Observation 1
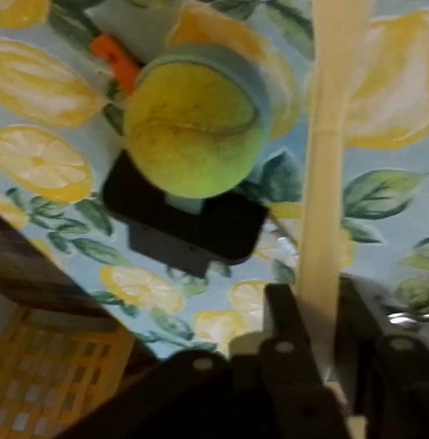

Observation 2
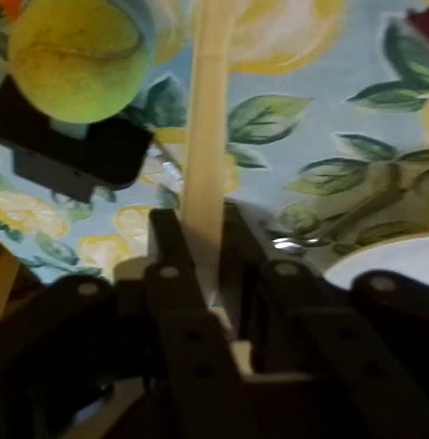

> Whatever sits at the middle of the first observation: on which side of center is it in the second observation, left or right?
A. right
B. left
B.
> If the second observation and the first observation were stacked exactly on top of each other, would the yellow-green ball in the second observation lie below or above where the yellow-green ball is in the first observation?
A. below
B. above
B.
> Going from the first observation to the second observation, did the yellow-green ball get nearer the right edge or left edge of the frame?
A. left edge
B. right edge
A.
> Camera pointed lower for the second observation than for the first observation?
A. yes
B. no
A.
